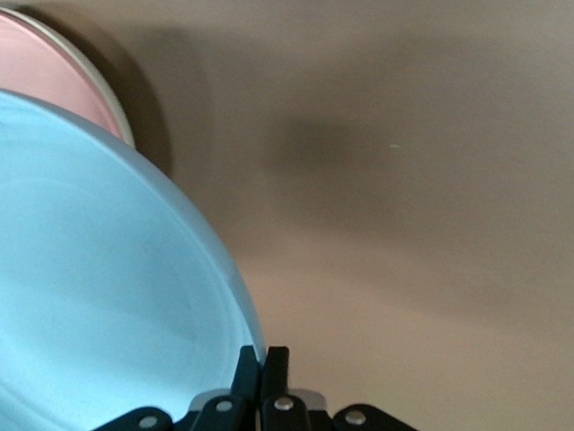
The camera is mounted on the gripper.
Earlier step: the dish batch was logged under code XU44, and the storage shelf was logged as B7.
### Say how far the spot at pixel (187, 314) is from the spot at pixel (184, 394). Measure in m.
0.045

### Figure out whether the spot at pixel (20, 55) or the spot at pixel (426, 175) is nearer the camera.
spot at pixel (426, 175)

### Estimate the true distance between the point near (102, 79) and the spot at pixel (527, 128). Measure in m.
0.294

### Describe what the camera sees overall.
A large light blue round dish fills the lower left, with part of a pink round item with a pale rim behind it in the top left corner. The rest is a plain beige-brown surface with soft shadows. Black gripper fingers with metal screws reach in from the bottom edge.

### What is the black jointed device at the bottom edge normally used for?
It is a gripper, used for grasping and holding objects.

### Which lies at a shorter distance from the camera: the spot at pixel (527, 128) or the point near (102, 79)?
spot at pixel (527, 128)

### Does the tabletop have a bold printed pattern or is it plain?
Plain, with soft shadows

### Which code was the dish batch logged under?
XU44

